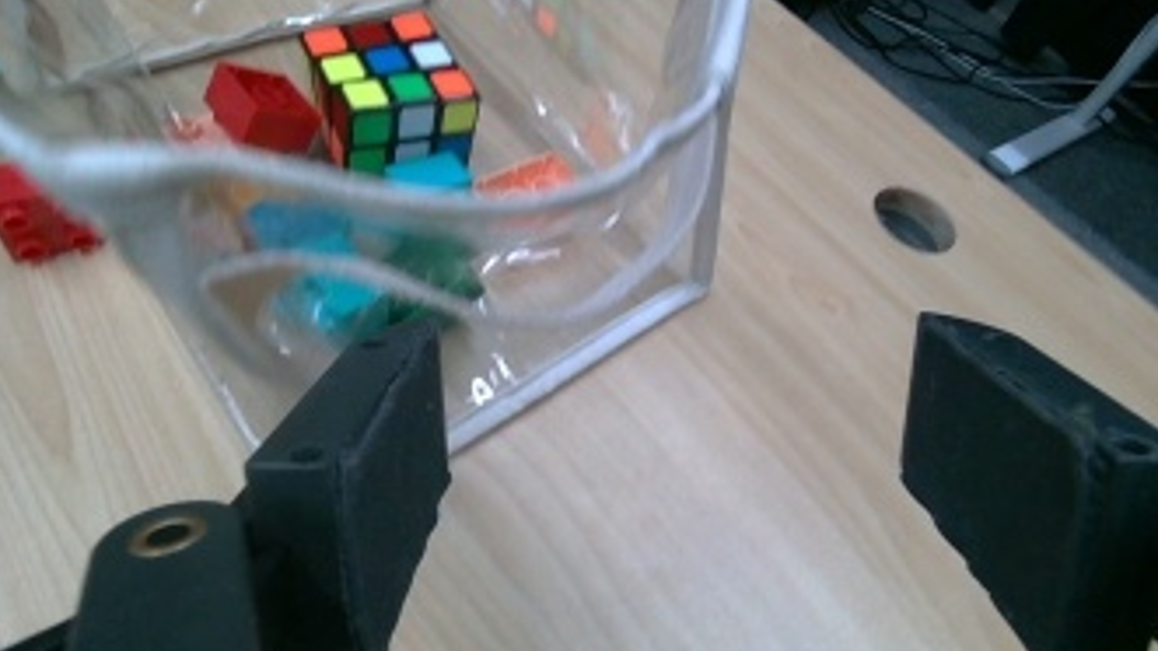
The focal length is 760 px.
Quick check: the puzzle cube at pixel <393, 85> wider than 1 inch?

Yes.

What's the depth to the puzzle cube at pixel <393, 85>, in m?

Approx. 0.302 meters.

